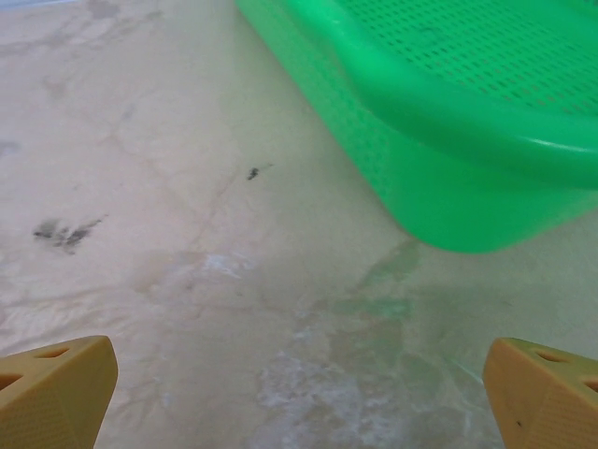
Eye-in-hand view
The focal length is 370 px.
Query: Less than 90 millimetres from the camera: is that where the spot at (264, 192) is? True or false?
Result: false
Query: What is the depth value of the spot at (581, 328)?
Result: 141 millimetres
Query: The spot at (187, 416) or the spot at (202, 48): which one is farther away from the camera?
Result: the spot at (202, 48)
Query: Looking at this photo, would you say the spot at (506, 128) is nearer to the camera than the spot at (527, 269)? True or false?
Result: true
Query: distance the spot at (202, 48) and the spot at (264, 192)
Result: 152 millimetres
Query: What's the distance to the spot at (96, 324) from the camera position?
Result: 153 millimetres
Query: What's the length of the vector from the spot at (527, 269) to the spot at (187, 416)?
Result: 148 millimetres
